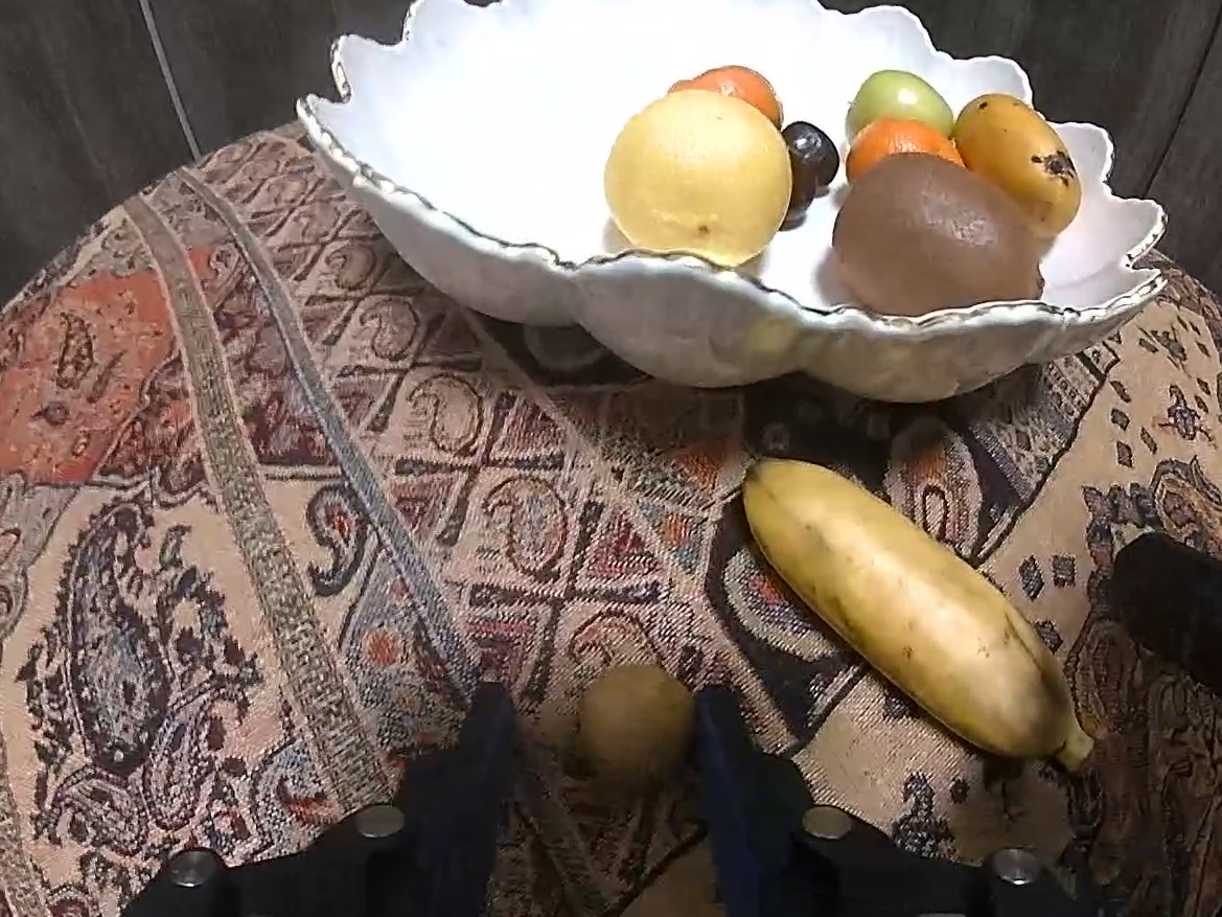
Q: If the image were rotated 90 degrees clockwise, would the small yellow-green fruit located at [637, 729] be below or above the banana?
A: above
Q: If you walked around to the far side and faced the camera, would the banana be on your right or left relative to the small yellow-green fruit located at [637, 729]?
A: left
